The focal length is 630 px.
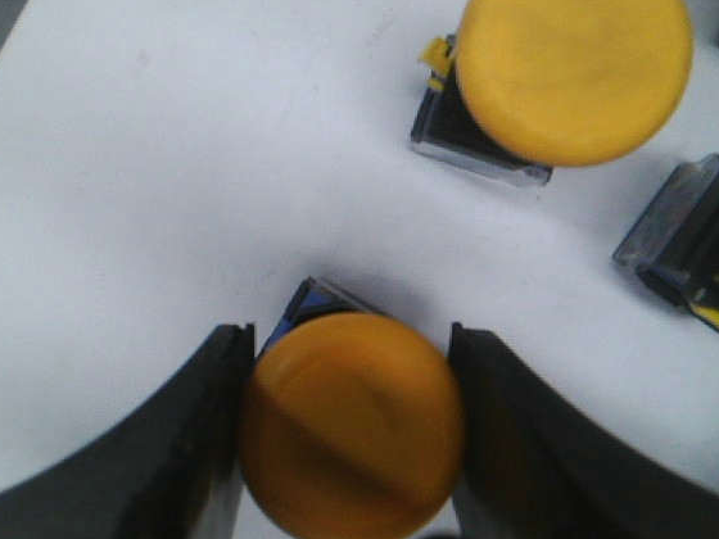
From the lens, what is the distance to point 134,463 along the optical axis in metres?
0.073

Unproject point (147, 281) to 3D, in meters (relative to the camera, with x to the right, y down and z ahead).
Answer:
(-0.059, 0.003, 0.176)

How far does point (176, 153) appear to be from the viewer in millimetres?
173

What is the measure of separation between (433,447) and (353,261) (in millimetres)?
81

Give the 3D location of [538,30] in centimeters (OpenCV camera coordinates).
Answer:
(2.9, -3.8, 9.9)

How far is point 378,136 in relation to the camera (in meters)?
0.174

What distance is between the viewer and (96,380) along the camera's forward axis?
178 mm

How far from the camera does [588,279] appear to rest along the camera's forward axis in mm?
178

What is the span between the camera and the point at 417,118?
0.157 metres

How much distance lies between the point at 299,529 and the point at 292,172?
0.325 feet

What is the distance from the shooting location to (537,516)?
0.082 metres

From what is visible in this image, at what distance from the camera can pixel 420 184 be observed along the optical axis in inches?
6.91

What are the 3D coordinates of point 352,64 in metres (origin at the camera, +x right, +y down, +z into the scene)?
(-0.002, -0.057, 0.172)

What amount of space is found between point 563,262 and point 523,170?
37 mm

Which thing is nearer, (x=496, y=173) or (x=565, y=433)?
(x=565, y=433)

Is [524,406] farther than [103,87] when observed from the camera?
No

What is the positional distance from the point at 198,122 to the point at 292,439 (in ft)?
0.339

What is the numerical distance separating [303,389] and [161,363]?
0.089 m

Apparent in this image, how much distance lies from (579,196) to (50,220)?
0.147 metres

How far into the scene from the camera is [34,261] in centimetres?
17.5
